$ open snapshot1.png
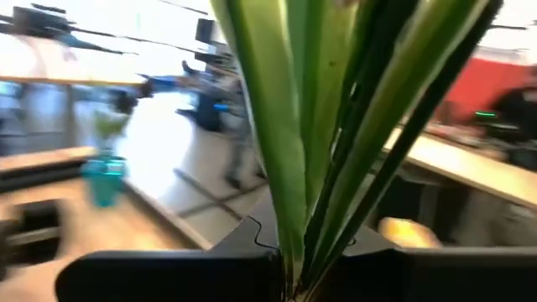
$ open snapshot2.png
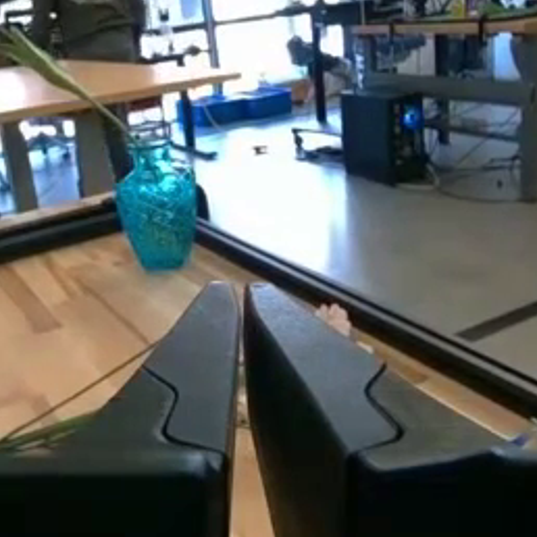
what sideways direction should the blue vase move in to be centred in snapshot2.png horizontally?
Right

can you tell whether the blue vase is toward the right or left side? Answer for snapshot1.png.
Left

